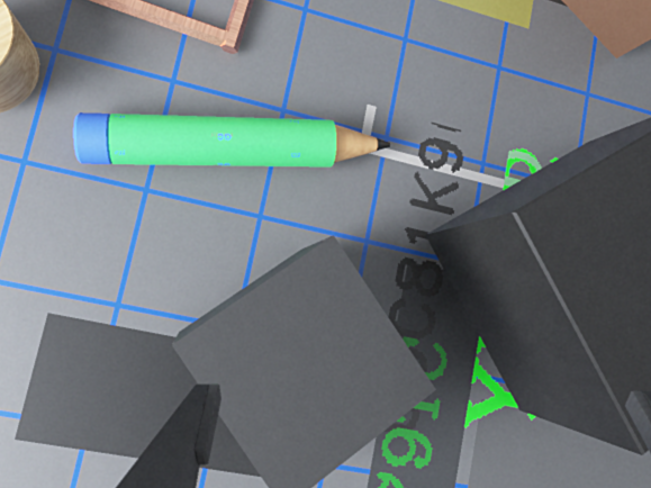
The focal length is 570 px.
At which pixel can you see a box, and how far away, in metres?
(629,271), 0.176 metres

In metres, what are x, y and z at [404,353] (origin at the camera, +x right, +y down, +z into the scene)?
(0.024, 0.033, 0.171)

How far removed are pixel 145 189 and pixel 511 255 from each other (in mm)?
133

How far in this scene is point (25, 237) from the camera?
0.202m

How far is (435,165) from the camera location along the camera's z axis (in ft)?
0.785

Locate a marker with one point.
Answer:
[216,141]

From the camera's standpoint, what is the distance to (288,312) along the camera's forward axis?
0.539ft

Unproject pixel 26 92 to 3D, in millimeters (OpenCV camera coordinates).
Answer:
(-109, -55, 203)

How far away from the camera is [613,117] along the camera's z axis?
0.260 m

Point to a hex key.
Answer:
(156,12)

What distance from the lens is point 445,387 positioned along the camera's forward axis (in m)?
0.232

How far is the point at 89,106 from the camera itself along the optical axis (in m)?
0.211

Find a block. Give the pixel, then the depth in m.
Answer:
(304, 368), 0.164 m

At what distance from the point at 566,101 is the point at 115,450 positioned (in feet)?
0.772

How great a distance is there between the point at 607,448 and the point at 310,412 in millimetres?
154

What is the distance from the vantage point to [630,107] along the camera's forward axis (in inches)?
10.34

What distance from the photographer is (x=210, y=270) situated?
215 mm

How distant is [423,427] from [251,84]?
0.503 ft
